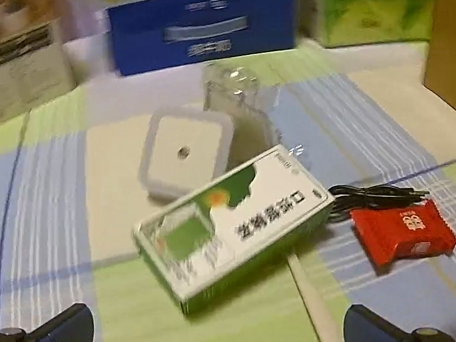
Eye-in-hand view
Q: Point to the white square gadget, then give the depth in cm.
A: <185, 149>, 27.8cm
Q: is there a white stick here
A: Yes
